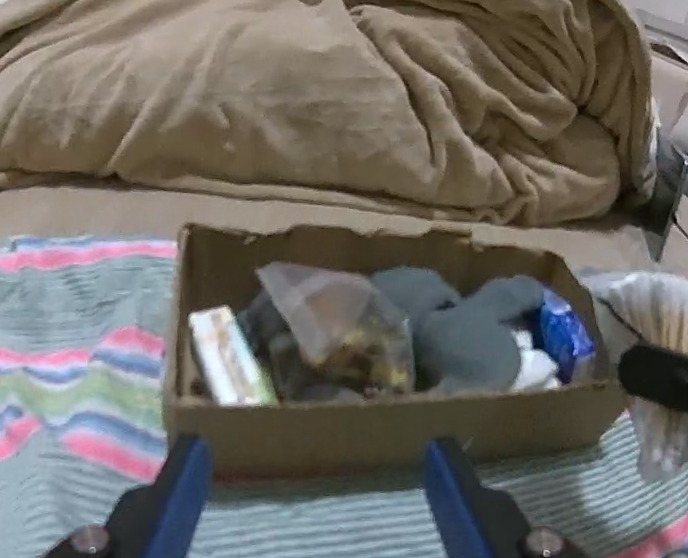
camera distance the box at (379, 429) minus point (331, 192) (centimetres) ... -31.3
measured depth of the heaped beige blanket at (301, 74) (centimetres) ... 46.5
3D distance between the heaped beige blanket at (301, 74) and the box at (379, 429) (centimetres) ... 38.4
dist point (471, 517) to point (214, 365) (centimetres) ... 14.5
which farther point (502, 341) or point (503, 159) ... point (503, 159)
